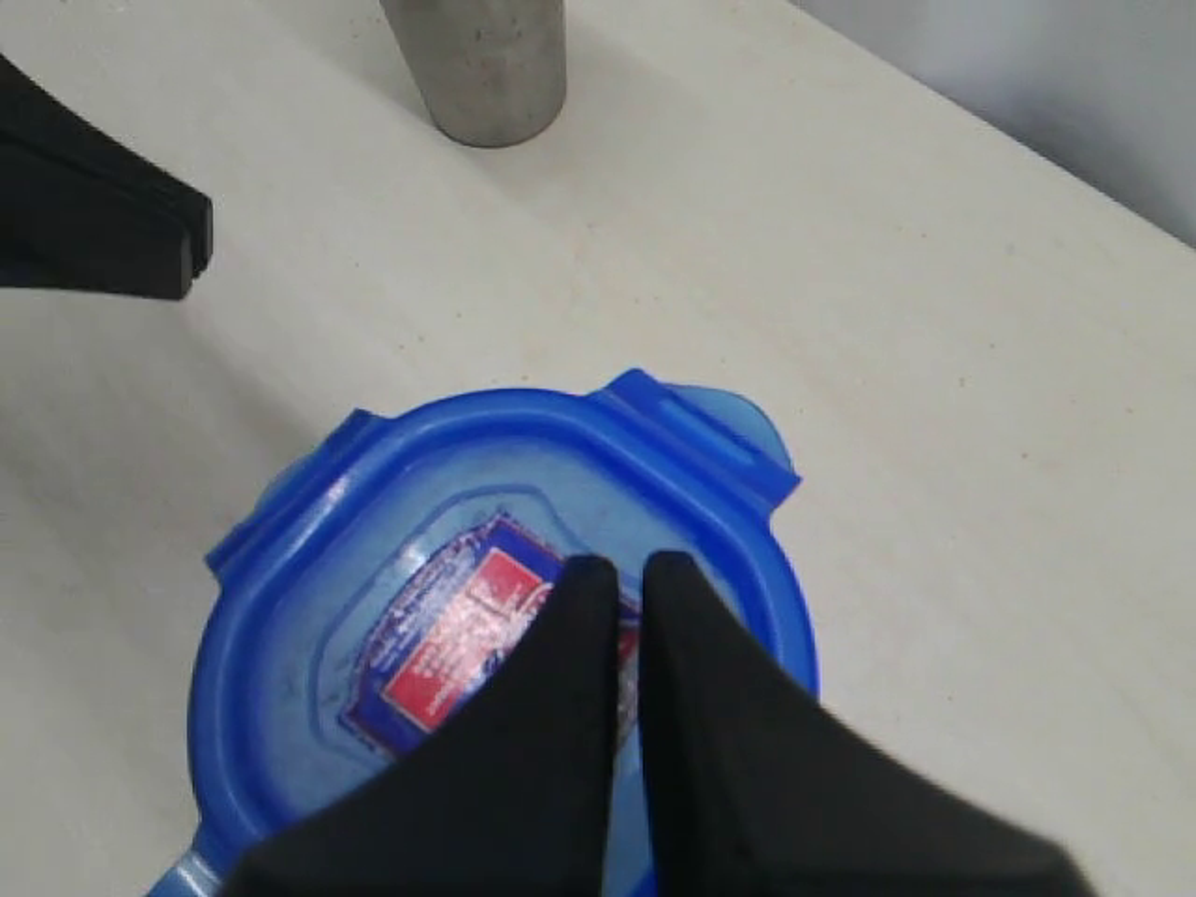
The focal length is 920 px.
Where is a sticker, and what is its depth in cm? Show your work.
Position in the image: (458, 645)
Endpoints: (364, 738), (523, 531)
Size in pixels = √((523 - 364)² + (738 - 531)²) = 261 px
True size ≈ 3.4 cm
Depth = focal length × true size / size in pixels = 920 × 3.4 / 261 = 12.0 cm
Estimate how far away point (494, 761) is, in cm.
6.9
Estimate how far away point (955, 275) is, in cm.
34.9
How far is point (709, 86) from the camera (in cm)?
39.8
